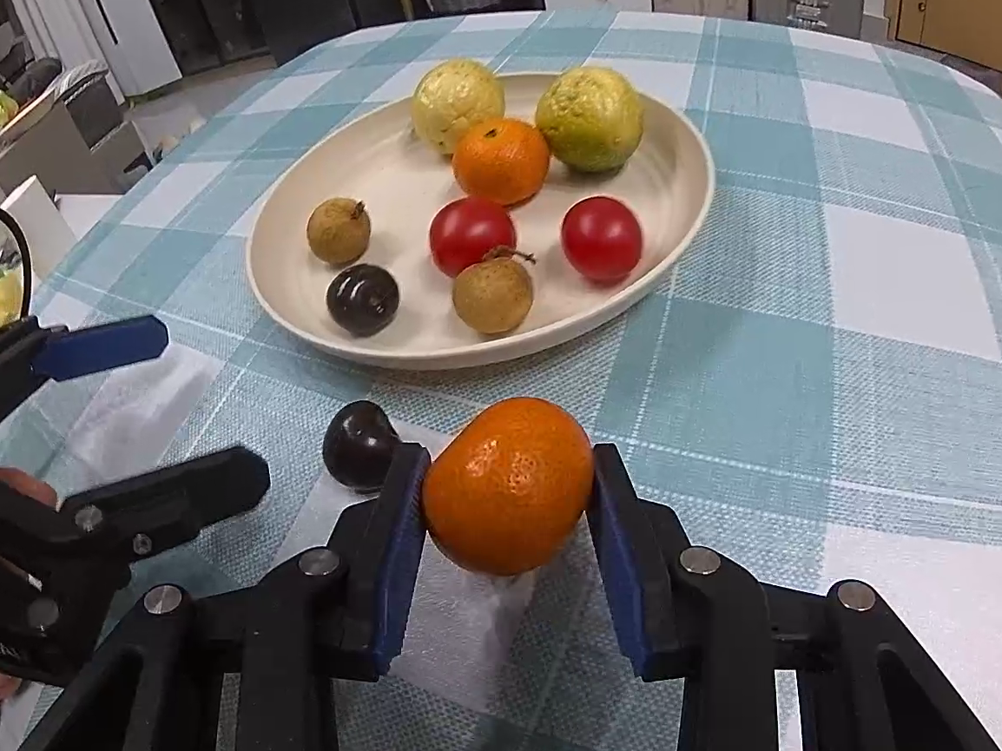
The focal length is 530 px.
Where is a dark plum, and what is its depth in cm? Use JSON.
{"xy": [358, 445], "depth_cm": 15.4}
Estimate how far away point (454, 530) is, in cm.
10.5
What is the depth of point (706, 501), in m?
0.145
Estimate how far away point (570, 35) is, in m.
0.422
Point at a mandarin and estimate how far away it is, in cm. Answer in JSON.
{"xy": [510, 484], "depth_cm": 10.3}
